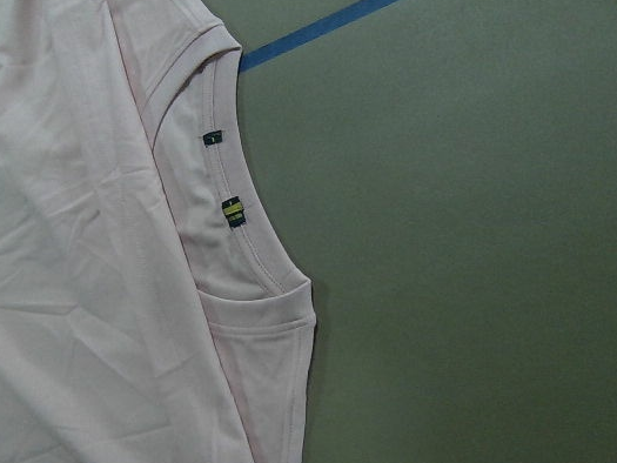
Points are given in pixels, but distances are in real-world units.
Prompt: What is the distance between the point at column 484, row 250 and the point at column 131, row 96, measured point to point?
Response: The distance from the point at column 484, row 250 to the point at column 131, row 96 is 0.245 m.

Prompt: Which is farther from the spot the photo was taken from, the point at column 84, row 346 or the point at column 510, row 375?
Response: Of the point at column 84, row 346 and the point at column 510, row 375, the more distant from the viewpoint is the point at column 84, row 346.

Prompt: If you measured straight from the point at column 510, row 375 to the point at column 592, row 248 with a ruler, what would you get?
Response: The 3D distance between the point at column 510, row 375 and the point at column 592, row 248 comes to 0.074 m.

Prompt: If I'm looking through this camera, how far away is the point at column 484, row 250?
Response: The point at column 484, row 250 lies at roughly 0.286 m from the camera.

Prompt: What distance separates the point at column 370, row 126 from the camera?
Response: The camera depth at the point at column 370, row 126 is 0.311 m.

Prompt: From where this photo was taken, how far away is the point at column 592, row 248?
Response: Measured from the camera, the point at column 592, row 248 is 0.271 m away.

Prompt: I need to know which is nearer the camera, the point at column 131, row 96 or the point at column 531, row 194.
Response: Weighing the point at column 131, row 96 against the point at column 531, row 194 for camera distance, the nearer is the point at column 531, row 194.

